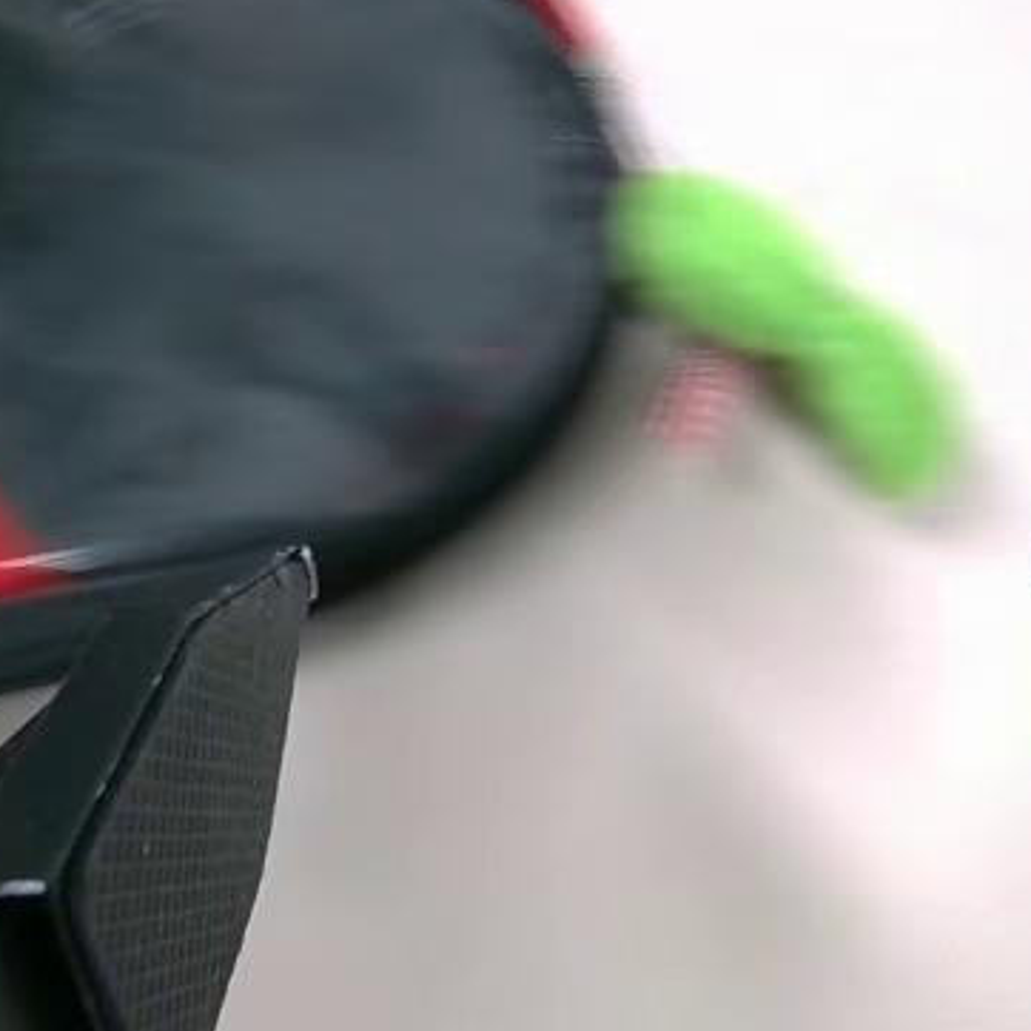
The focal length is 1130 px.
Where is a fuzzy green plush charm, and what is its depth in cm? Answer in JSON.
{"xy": [716, 257], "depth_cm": 22.2}
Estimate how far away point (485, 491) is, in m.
0.214
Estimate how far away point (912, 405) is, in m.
0.220
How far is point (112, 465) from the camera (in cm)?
19.8
